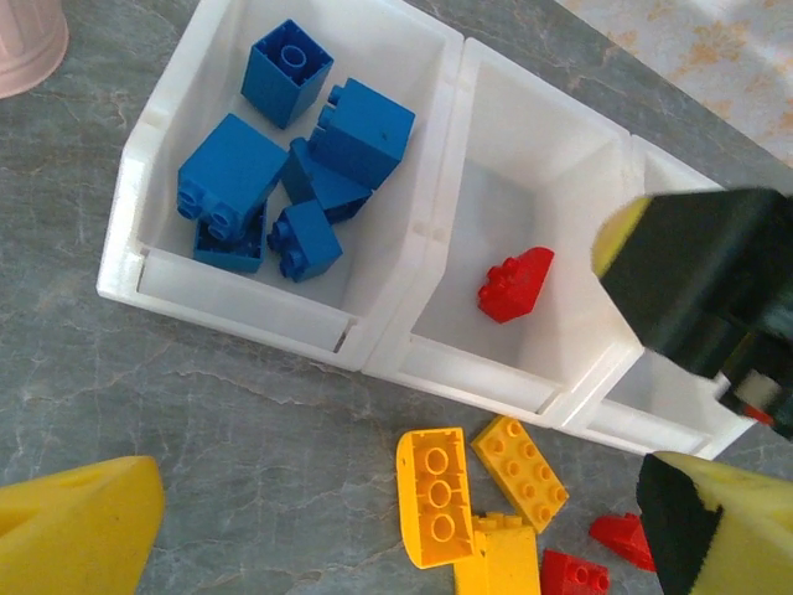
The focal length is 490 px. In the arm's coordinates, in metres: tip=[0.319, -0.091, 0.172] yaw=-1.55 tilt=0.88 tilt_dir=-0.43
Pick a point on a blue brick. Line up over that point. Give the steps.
Blue brick: pixel (229, 176)
Where the gripper would land: (245, 467)
Error right in the image ≈ -0.027 m
Error up in the image ≈ 0.119 m
Image right, in the arm's axes = (cos(yaw), sin(yaw)) = (cos(-1.55), sin(-1.55)) = (0.021, -1.000)
Image up, in the arm's axes = (-sin(yaw), cos(yaw)) = (1.000, 0.021)
Move = error right * image right + error up * image up = -0.027 * (0.021, -1.000) + 0.119 * (1.000, 0.021) = (0.118, 0.029) m
Target = tip + move = (0.319, -0.091) + (0.118, 0.029) = (0.437, -0.062) m
Distance to move = sqrt(0.118^2 + 0.029^2) = 0.122 m
Lined up before the move (within 0.02 m)? 0.122 >= 0.02, so no
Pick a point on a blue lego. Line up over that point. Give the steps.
Blue lego: pixel (288, 71)
Where the gripper would land: (245, 467)
Error right in the image ≈ -0.003 m
Error up in the image ≈ 0.197 m
Image right, in the arm's axes = (cos(yaw), sin(yaw)) = (cos(-1.55), sin(-1.55)) = (0.021, -1.000)
Image up, in the arm's axes = (-sin(yaw), cos(yaw)) = (1.000, 0.021)
Move = error right * image right + error up * image up = -0.003 * (0.021, -1.000) + 0.197 * (1.000, 0.021) = (0.197, 0.007) m
Target = tip + move = (0.319, -0.091) + (0.197, 0.007) = (0.516, -0.084) m
Distance to move = sqrt(0.197^2 + 0.007^2) = 0.197 m
Lined up before the move (within 0.02 m)? 0.197 >= 0.02, so no
